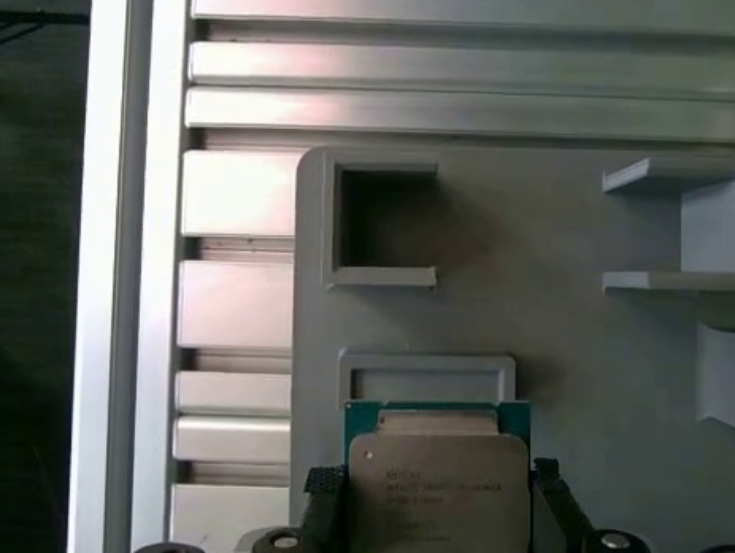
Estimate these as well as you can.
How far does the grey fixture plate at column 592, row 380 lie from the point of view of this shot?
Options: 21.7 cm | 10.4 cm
21.7 cm
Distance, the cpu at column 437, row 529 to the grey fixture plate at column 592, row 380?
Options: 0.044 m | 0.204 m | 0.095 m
0.095 m
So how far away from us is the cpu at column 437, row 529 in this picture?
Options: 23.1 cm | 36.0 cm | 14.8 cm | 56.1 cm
14.8 cm
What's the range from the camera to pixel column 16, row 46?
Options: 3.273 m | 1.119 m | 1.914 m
1.119 m
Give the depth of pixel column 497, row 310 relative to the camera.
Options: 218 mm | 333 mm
218 mm
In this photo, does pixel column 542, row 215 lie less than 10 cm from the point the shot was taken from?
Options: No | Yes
No
